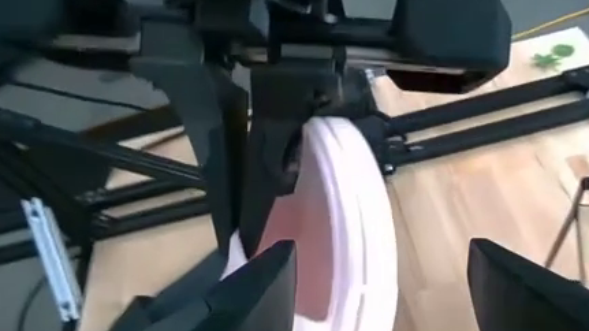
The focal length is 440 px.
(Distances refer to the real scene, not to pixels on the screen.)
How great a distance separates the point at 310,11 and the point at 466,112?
0.504 m

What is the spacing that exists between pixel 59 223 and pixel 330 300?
53.9cm

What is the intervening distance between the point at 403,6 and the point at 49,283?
0.575 meters

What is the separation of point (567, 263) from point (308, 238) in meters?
0.391

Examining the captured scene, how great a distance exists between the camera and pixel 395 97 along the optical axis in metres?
0.661

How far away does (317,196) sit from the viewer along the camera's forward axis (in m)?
0.157

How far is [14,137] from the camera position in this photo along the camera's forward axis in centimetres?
48.3

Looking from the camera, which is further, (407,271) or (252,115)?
(407,271)

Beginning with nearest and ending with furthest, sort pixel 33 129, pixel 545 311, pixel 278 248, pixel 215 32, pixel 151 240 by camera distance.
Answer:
1. pixel 545 311
2. pixel 278 248
3. pixel 215 32
4. pixel 33 129
5. pixel 151 240

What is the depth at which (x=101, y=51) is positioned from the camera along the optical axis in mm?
173

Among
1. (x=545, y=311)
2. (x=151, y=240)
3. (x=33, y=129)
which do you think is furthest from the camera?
(x=151, y=240)

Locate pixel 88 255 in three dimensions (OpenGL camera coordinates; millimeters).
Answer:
(-278, -123, -634)

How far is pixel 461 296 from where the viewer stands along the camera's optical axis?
17.58 inches

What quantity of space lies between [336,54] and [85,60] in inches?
3.76

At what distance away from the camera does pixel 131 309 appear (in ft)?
1.606

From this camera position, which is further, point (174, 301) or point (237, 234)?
point (174, 301)

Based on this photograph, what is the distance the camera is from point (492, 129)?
569 mm

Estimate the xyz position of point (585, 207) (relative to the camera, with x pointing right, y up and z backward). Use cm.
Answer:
(23.0, -3.3, -32.4)

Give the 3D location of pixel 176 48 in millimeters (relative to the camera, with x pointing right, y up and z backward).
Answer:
(-39, 40, -158)

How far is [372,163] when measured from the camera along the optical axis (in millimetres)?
154

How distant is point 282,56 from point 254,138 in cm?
3.1

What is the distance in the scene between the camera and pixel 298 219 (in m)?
0.173
